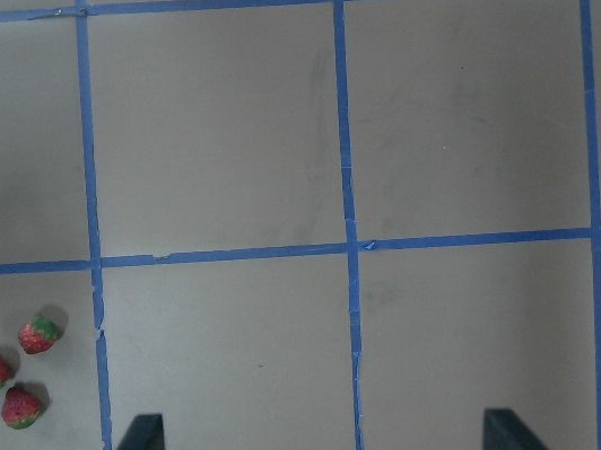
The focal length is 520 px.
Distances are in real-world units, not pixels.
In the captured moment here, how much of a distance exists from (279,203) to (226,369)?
0.547 ft

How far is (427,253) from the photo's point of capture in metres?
0.507

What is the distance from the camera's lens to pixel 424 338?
0.507 meters

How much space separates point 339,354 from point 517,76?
0.317 m

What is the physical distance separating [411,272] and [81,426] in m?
0.348

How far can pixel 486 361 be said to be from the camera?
51.0cm

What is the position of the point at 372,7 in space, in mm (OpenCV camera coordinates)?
(68, -207, 504)

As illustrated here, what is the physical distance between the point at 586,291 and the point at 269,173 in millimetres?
327

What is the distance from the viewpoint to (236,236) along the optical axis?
1.631 ft

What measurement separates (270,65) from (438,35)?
16.3cm

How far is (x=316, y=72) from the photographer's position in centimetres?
50.1

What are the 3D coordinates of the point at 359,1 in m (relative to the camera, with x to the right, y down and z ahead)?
(0.056, -0.212, 0.503)

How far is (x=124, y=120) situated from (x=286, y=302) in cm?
23.1

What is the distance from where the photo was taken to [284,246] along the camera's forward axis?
0.500 metres

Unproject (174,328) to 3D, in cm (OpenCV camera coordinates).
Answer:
(-12.0, 9.9, 49.4)

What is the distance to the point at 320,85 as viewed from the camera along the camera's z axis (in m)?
0.501

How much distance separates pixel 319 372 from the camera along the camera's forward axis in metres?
0.502

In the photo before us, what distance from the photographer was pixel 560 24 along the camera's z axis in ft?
1.682
